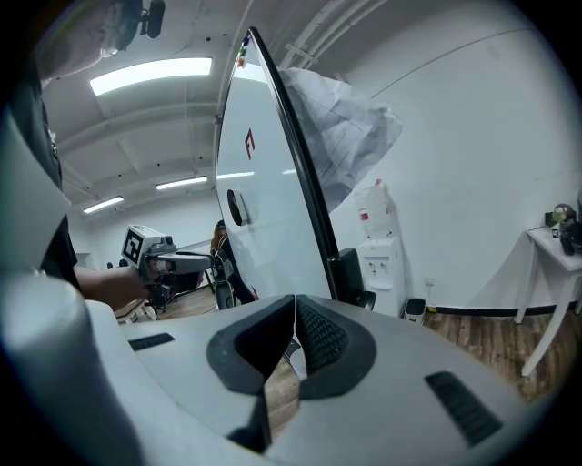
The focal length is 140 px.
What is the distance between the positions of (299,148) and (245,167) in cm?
23.7

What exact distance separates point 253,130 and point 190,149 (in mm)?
3398

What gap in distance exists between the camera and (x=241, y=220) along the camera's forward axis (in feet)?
1.293

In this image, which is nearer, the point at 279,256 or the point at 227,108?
the point at 279,256

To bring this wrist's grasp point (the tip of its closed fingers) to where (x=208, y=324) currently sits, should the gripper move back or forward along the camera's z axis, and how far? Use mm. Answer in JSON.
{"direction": "back", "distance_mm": 50}

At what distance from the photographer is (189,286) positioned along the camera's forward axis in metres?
0.246

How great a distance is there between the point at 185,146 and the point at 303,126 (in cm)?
345.5

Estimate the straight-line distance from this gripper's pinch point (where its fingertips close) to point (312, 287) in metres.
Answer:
0.115

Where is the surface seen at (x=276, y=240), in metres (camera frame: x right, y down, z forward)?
(-0.034, 0.021, 0.275)

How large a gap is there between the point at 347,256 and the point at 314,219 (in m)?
0.056

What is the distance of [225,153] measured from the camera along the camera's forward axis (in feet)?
1.630

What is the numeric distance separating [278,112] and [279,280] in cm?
33.6

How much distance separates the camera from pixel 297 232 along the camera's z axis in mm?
205

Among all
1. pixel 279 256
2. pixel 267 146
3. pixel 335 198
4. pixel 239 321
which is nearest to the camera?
pixel 239 321

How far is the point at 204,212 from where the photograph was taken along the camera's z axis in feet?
12.448

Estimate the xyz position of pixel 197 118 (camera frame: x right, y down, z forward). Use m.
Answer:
(-1.502, -1.750, 1.530)

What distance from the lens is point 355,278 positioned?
0.136 metres

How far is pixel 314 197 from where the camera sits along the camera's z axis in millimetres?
152

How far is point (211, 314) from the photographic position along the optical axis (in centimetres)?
6.7

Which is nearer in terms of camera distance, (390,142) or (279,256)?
(390,142)

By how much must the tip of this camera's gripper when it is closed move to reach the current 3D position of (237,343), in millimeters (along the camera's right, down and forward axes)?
(-19, 0, -56)

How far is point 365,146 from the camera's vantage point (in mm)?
121

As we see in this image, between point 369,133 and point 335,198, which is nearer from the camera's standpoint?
point 369,133

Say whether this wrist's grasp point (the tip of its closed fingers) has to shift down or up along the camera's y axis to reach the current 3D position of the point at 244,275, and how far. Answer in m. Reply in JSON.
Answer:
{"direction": "down", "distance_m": 0.251}

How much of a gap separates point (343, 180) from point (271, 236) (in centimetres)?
19.1

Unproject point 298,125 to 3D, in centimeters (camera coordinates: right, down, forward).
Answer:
(0.6, -13.2, 14.8)

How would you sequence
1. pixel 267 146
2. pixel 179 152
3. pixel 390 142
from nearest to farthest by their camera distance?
1. pixel 390 142
2. pixel 267 146
3. pixel 179 152
